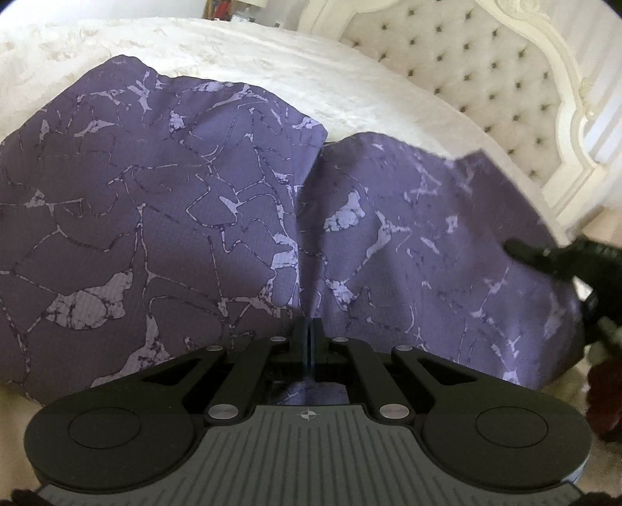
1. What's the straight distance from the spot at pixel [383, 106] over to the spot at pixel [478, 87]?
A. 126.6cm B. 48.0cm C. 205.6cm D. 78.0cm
D
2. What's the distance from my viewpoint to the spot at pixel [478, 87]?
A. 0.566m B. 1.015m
B
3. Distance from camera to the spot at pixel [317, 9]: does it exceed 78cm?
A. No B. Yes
B
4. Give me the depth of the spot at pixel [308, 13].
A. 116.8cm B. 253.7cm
A
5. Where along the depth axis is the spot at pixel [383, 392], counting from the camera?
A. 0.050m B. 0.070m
B
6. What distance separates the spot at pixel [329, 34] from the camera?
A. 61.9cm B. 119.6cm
B
